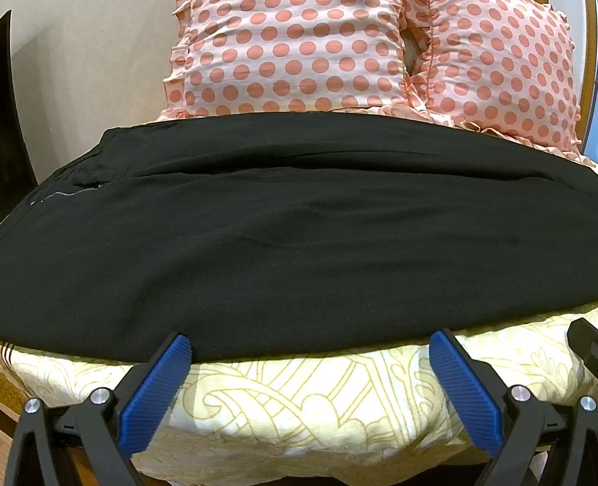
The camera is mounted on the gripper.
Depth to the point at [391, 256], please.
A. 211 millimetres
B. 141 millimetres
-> B
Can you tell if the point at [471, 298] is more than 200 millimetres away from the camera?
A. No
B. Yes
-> A
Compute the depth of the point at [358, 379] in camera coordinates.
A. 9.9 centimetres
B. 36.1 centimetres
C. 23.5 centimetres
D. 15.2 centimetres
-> A
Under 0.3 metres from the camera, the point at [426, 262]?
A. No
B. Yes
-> B
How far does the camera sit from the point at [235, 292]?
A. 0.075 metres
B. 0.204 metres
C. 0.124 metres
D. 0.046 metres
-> C
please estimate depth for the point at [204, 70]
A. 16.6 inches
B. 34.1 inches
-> A
